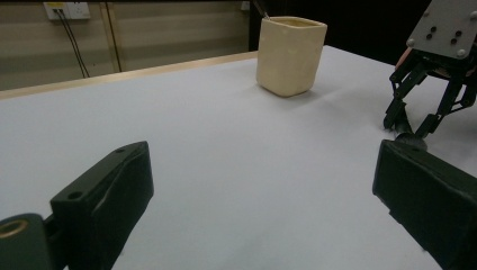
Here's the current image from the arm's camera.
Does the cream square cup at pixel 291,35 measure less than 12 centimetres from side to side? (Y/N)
Y
